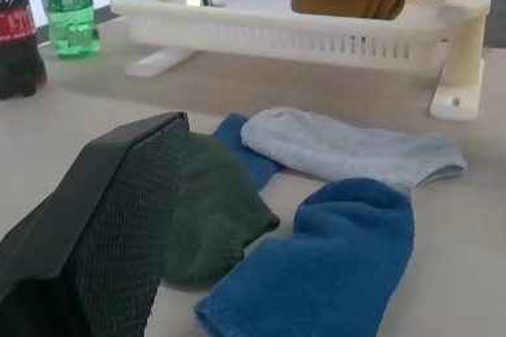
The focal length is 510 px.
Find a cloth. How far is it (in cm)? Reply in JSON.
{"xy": [293, 315], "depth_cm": 24.9}
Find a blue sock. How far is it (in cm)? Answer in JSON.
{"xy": [258, 165], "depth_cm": 39.7}
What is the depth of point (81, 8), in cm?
61.7
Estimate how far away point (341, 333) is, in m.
0.243
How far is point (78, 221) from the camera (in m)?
0.062
